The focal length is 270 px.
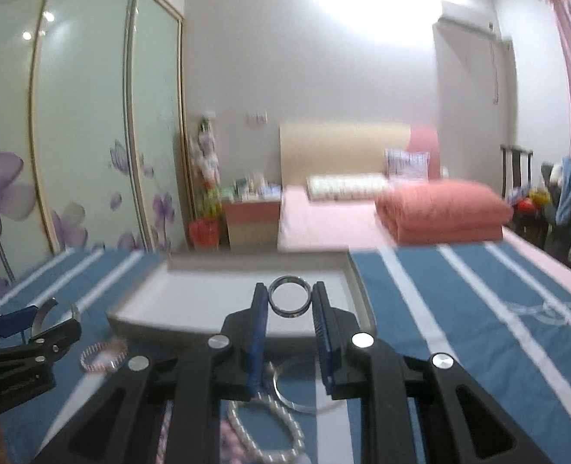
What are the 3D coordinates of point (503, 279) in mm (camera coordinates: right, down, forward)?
(377, 85, 342)

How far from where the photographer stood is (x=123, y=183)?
1398mm

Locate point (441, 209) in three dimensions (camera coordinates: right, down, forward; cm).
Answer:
(74.3, -10.5, 110.9)

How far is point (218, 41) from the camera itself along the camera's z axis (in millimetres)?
1924

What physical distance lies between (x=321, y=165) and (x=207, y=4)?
198.7cm

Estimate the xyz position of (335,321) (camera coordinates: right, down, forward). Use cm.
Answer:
(1.7, 3.1, 8.7)

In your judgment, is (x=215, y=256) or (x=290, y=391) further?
(x=215, y=256)

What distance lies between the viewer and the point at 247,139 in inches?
88.12

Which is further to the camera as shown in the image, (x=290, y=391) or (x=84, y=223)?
(x=84, y=223)

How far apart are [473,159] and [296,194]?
192.8 centimetres

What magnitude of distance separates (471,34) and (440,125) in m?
1.263

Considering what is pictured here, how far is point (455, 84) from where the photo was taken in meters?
1.953

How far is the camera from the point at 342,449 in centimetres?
15.5

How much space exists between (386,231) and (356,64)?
1.615m

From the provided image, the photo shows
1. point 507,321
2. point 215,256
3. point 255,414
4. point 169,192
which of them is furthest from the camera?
point 169,192

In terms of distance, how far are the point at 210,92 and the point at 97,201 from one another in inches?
58.10

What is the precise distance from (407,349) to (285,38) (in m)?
2.489

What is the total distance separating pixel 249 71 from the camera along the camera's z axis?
202.9 cm

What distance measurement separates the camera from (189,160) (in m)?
2.221

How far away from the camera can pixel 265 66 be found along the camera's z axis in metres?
2.013

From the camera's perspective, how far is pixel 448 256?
0.445 metres

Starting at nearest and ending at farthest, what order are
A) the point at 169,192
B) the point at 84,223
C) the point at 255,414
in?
the point at 255,414 < the point at 84,223 < the point at 169,192

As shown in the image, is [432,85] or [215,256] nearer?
[215,256]
